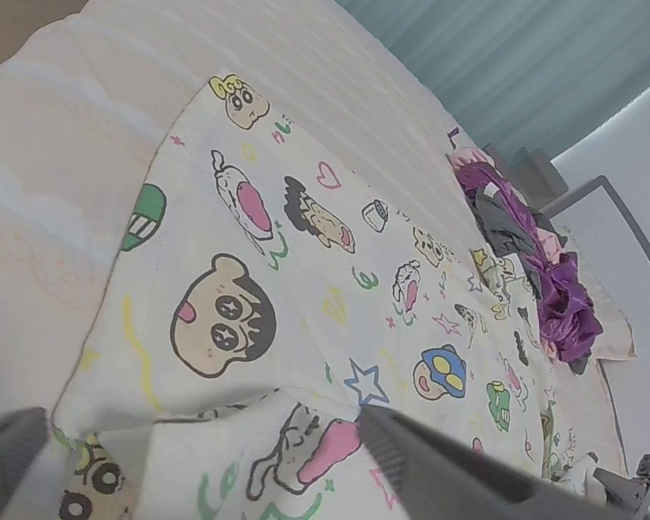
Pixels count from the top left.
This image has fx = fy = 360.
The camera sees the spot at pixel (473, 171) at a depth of 26.0 inches.
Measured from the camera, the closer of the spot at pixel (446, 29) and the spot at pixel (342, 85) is the spot at pixel (342, 85).
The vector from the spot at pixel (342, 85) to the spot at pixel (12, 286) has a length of 17.9 inches.
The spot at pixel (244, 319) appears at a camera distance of 5.3 inches.
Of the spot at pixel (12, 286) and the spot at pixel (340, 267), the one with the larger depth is the spot at pixel (340, 267).
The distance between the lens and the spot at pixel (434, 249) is 13.2 inches.
